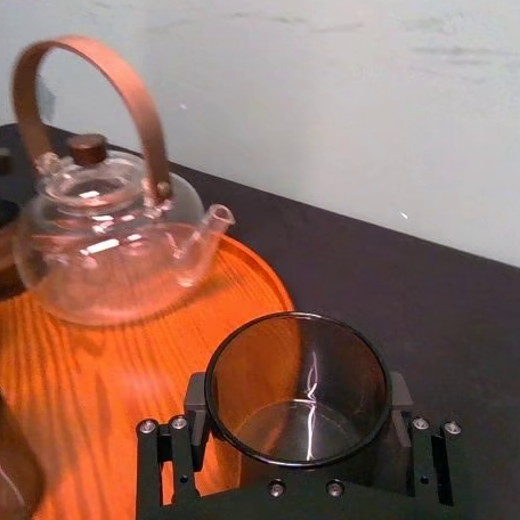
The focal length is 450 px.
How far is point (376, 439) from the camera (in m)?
0.156
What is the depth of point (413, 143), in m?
0.390
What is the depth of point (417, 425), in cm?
15.2
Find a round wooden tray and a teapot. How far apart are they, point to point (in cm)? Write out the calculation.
Round wooden tray: at (79, 386), depth ≈ 28.5 cm
Teapot: at (116, 240), depth ≈ 30.3 cm
Difference in the image plane ≈ 9.5 cm
Depth difference = 30.3 − 28.5 = 1.8 cm
Total distance = √(difference in the image plane² + depth difference²) = √(9.5² + 1.8²) = 9.7 cm
